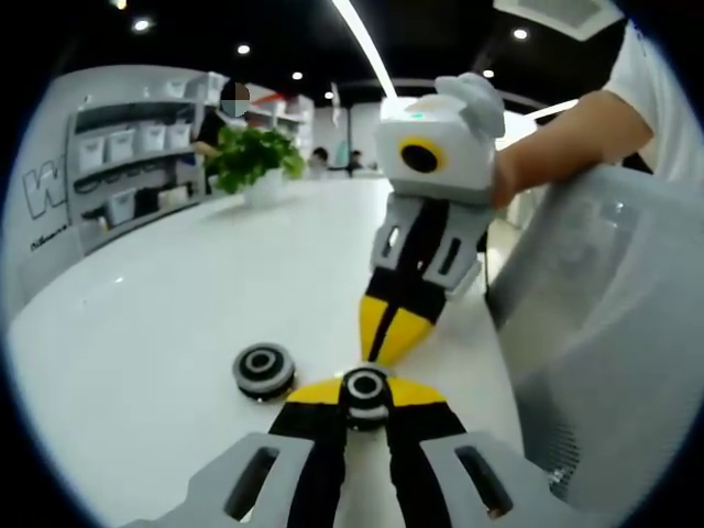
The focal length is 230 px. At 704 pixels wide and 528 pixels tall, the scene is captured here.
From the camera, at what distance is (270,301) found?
229mm

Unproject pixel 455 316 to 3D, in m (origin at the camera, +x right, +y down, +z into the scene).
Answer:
(0.091, 0.044, 0.206)

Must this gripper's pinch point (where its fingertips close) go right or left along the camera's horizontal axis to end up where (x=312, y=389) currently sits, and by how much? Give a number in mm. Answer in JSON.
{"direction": "left", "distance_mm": 25}

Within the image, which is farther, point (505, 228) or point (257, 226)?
point (505, 228)

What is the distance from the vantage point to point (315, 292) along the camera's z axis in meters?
0.247

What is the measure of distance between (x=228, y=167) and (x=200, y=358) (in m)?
0.676

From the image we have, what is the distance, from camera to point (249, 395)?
119mm

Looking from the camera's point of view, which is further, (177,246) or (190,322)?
(177,246)

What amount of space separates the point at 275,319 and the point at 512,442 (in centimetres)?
21.2

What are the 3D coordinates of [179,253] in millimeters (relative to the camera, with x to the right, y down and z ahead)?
(-359, -33, 365)

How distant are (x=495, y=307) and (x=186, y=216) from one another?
3.402ft

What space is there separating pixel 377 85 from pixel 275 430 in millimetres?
5182

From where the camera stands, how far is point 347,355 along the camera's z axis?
6.52 inches

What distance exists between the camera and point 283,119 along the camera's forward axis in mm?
3090

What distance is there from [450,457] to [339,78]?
5.323 m

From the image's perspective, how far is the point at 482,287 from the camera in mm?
253

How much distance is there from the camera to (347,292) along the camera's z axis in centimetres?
24.7

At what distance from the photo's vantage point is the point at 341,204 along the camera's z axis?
72.2cm

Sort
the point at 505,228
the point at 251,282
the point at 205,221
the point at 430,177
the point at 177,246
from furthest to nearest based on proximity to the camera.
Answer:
the point at 505,228 → the point at 205,221 → the point at 177,246 → the point at 251,282 → the point at 430,177

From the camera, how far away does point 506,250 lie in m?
2.576

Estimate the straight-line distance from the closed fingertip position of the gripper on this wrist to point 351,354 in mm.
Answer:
52

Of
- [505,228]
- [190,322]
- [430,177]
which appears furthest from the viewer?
[505,228]

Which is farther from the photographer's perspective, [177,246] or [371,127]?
[371,127]

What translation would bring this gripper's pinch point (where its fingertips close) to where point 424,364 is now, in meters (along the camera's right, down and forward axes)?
(0.043, 0.010, 0.041)

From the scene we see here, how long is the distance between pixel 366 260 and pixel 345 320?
0.133 metres

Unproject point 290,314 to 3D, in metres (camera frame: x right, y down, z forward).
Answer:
(-0.064, 0.041, 0.210)

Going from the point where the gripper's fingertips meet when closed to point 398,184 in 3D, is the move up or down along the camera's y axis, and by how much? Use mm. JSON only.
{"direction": "up", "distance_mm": 117}
